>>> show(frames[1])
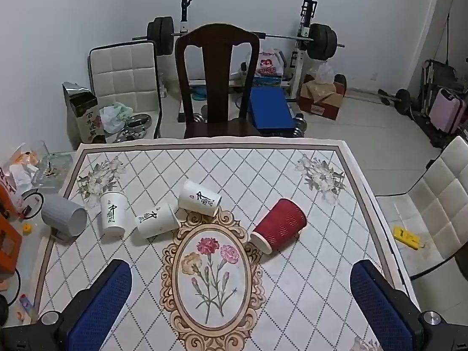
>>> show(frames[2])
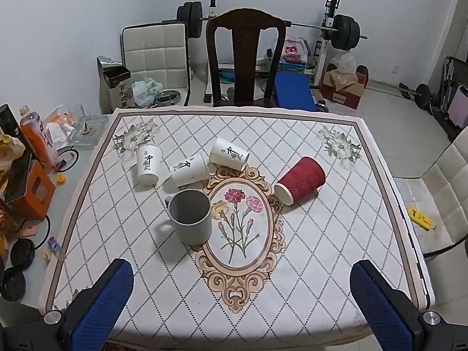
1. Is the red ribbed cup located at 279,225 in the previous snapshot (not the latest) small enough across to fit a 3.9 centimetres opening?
no
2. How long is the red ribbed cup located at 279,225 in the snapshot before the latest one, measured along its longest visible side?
around 12.8 centimetres
